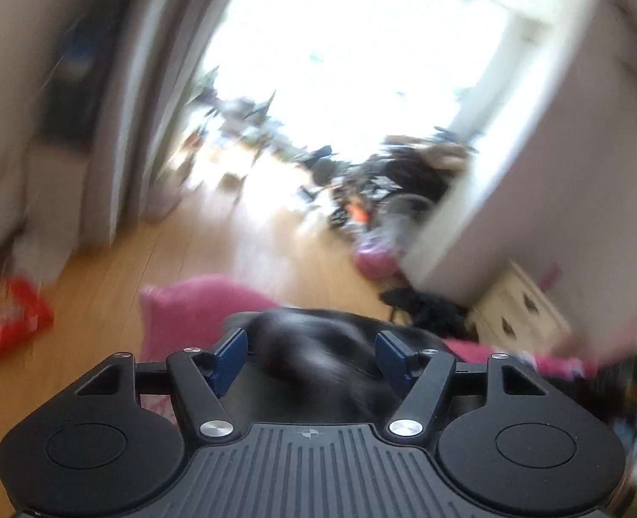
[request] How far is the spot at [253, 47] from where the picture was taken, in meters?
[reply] 1.59
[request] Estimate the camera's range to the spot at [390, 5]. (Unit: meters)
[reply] 1.50
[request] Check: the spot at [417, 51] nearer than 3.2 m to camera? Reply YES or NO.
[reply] YES.
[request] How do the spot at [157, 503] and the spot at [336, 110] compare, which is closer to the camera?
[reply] spot at [157, 503]
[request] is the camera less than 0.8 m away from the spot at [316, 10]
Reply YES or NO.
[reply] NO.
